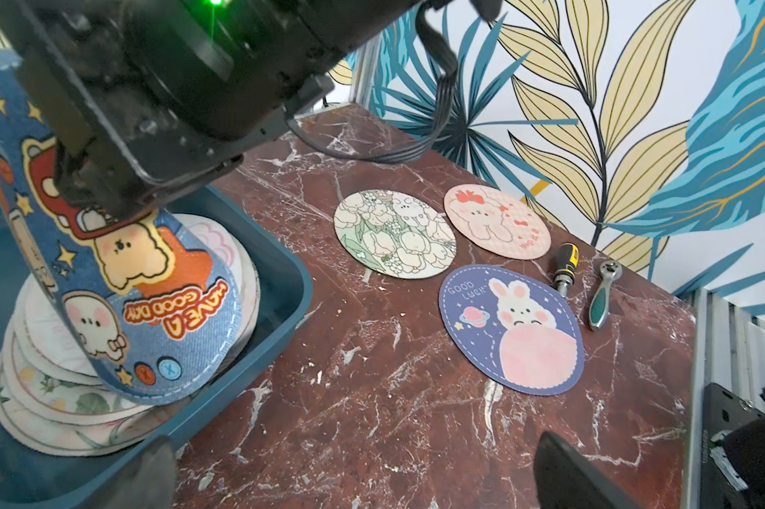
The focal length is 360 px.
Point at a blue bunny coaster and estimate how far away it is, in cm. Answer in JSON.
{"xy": [145, 294], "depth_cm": 18.9}
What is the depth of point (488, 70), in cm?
66.9
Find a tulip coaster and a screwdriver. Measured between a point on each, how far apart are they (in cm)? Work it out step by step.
Tulip coaster: at (392, 232), depth ~ 52.1 cm
Screwdriver: at (567, 256), depth ~ 52.9 cm
Offset across the image ~ 26.0 cm
Depth offset = 52.9 - 52.1 = 0.8 cm
Total distance = sqrt(offset across the image**2 + depth offset**2) = sqrt(26.0**2 + 0.8**2) = 26.0 cm
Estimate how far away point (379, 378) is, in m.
0.361
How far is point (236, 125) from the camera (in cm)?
12.7
